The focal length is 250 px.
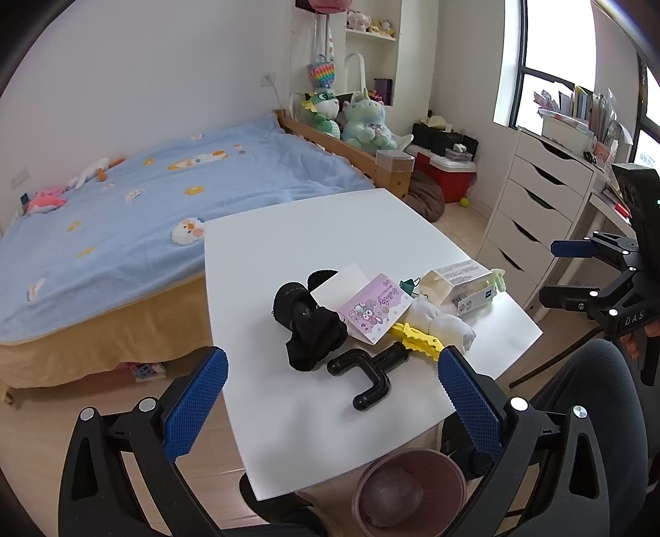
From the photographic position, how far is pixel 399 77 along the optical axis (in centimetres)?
118.3

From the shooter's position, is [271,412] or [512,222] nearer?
[271,412]

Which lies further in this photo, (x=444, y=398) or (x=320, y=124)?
(x=320, y=124)

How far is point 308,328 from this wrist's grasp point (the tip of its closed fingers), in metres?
0.066

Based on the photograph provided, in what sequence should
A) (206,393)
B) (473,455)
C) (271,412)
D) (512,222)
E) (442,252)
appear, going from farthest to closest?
(512,222) > (473,455) > (442,252) > (271,412) > (206,393)

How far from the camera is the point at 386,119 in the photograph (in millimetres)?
1374

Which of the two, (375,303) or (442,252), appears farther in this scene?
(442,252)

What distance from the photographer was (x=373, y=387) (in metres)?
0.187

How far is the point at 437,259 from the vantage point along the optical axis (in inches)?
12.72

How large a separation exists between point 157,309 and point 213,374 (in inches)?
18.13

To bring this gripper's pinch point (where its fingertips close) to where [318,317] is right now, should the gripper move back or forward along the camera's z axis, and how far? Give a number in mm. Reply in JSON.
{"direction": "forward", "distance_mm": 63}

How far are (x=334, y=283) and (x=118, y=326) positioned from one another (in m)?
0.517

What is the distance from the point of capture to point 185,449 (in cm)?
6.1

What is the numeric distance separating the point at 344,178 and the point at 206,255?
1.226 feet

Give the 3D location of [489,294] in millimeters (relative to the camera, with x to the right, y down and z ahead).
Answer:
(171, 15, 239)

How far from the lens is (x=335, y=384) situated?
0.198 m

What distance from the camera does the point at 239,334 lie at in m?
0.229

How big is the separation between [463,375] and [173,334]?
578 millimetres

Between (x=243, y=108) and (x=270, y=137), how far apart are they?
411 millimetres

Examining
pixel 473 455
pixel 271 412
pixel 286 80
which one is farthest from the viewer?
pixel 286 80

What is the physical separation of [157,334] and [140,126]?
1.278 m

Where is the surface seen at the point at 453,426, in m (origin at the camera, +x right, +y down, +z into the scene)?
(0.317, 0.385, 0.536)

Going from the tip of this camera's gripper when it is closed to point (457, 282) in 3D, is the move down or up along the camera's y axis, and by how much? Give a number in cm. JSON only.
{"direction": "up", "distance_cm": 3.3}

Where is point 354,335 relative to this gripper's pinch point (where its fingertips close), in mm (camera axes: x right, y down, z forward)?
(18, 11, 76)

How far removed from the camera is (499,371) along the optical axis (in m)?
0.203

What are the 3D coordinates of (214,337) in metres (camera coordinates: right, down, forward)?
(-0.115, 0.055, 0.224)

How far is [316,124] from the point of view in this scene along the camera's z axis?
105.5 cm
